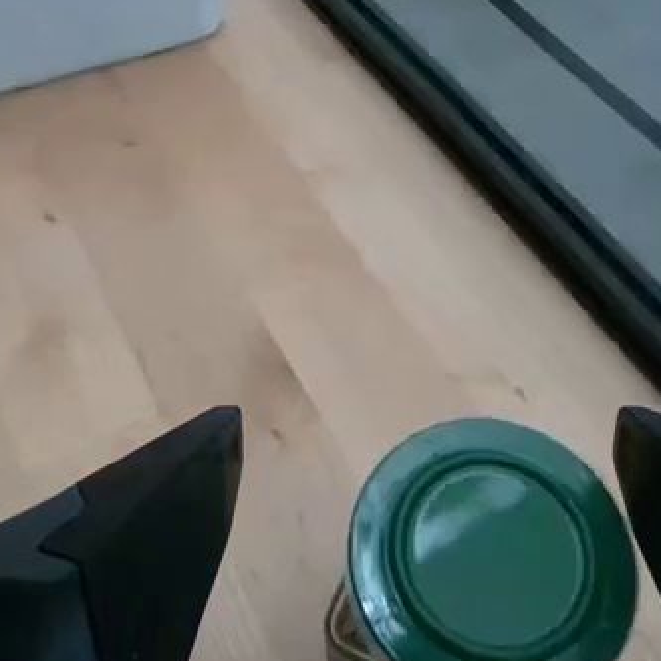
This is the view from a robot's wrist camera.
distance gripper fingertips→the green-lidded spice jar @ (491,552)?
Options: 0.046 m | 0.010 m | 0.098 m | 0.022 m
0.022 m

